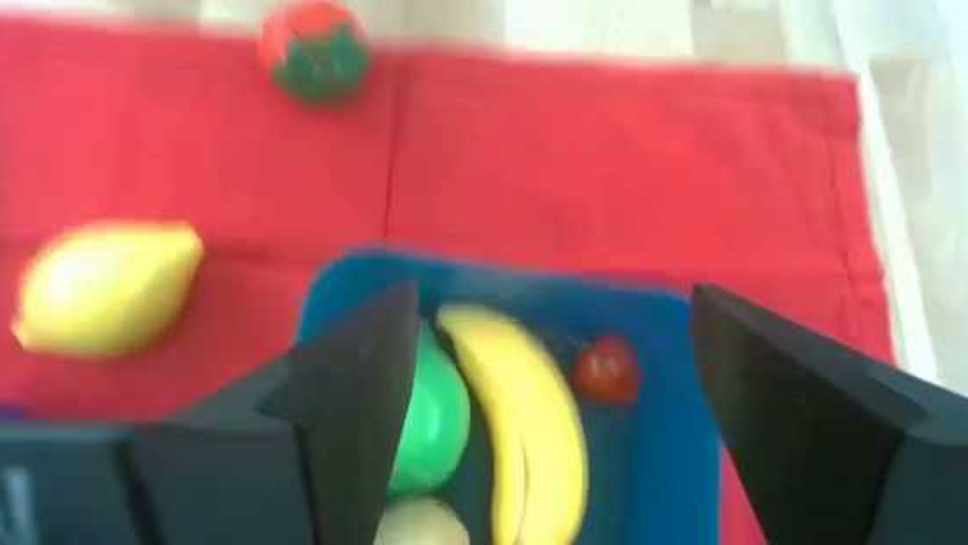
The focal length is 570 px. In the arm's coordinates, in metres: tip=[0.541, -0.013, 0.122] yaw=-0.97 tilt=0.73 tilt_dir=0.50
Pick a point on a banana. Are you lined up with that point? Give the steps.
Banana: pixel (516, 414)
Spot straight below the gripper: (503, 374)
Offset right in the picture ≈ 0.005 m
Offset up in the picture ≈ -0.013 m
Picture right, in the arm's axes = (cos(yaw), sin(yaw)) = (cos(-0.97), sin(-0.97)) = (0.565, -0.825)
Picture up, in the arm's axes = (-sin(yaw), cos(yaw)) = (0.825, 0.565)
Move = offset right × picture right + offset up × picture up = 0.005 × (0.565, -0.825) + (-0.013) × (0.825, 0.565) = (-0.008, -0.011) m
Target = tip + move = (0.541, -0.013) + (-0.008, -0.011) = (0.533, -0.024) m
Distance to move = √((-0.008)² + (-0.011)²) = 0.014 m
Lined up (within 0.02 m)? 0.014 < 0.02, so yes
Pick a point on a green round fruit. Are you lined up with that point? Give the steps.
Green round fruit: pixel (432, 420)
Spot straight below the gripper: (503, 374)
Offset right in the picture ≈ -0.023 m
Offset up in the picture ≈ -0.016 m
Picture right, in the arm's axes = (cos(yaw), sin(yaw)) = (cos(-0.97), sin(-0.97)) = (0.565, -0.825)
Picture up, in the arm's axes = (-sin(yaw), cos(yaw)) = (0.825, 0.565)
Move = offset right × picture right + offset up × picture up = -0.023 × (0.565, -0.825) + (-0.016) × (0.825, 0.565) = (-0.026, 0.010) m
Target = tip + move = (0.541, -0.013) + (-0.026, 0.010) = (0.515, -0.003) m
Distance to move = √((-0.026)² + 0.010²) = 0.028 m
Lined up (within 0.02 m)? 0.028 ≥ 0.02, so no
